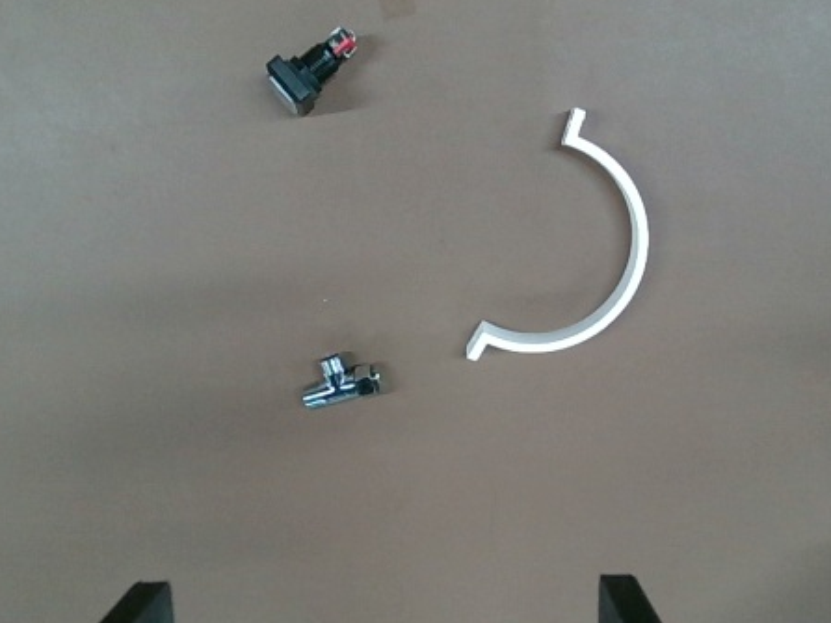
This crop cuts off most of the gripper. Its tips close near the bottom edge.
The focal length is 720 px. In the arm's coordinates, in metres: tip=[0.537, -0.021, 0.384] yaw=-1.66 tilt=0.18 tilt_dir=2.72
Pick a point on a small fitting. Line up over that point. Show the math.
Small fitting: pixel (339, 385)
Where the gripper would land: (451, 273)
Gap right in the picture ≈ -0.086 m
Gap up in the picture ≈ -0.082 m
Picture right, in the arm's axes = (cos(yaw), sin(yaw)) = (cos(-1.66), sin(-1.66)) = (-0.089, -0.996)
Picture up, in the arm's axes = (-sin(yaw), cos(yaw)) = (0.996, -0.089)
Move = gap right × picture right + gap up × picture up = -0.086 × (-0.089, -0.996) + (-0.082) × (0.996, -0.089) = (-0.074, 0.093) m
New position = tip + move = (0.537, -0.021) + (-0.074, 0.093) = (0.463, 0.072) m
Length of the move = √((-0.074)² + 0.093²) = 0.119 m
Lined up before the move (within 0.02 m)? 0.119 ≥ 0.02, so no
